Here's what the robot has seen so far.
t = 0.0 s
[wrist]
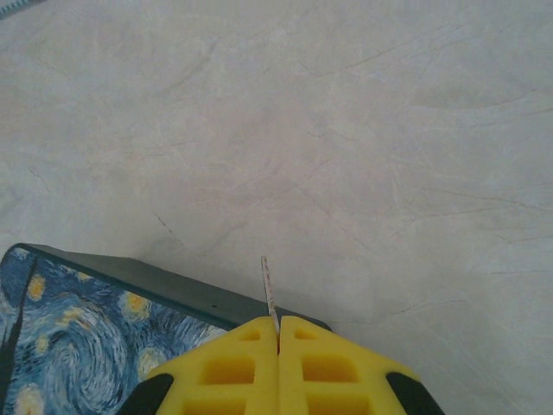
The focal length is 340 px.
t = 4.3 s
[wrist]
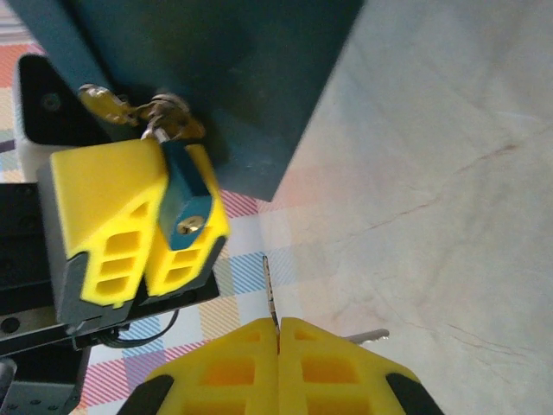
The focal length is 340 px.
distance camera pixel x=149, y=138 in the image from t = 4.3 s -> 10.0 cm
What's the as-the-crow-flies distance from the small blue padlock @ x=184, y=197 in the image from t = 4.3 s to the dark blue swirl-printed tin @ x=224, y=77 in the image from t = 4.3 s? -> 3.3 cm
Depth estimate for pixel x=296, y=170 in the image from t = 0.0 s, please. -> 20.2 cm
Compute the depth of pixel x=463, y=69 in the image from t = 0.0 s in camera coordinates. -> 17.2 cm
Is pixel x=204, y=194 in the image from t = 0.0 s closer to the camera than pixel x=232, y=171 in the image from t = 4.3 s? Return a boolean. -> False
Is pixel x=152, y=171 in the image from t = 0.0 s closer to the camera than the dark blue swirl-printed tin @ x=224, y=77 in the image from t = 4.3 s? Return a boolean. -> False
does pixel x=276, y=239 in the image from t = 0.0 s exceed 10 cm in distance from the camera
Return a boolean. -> True
